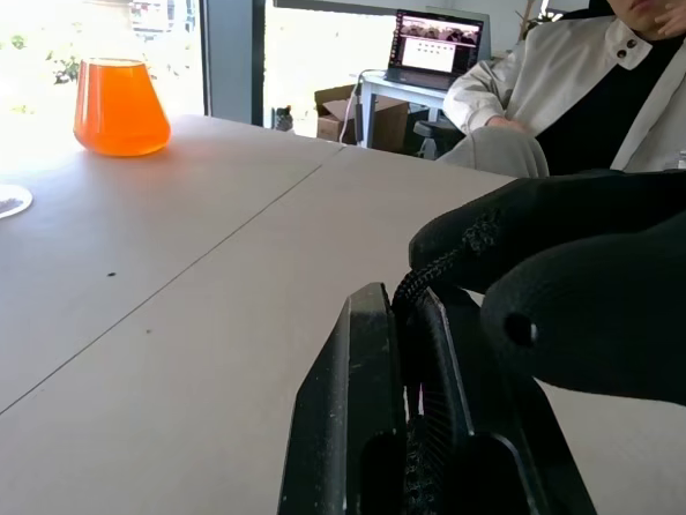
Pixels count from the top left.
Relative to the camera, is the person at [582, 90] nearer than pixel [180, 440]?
Nope
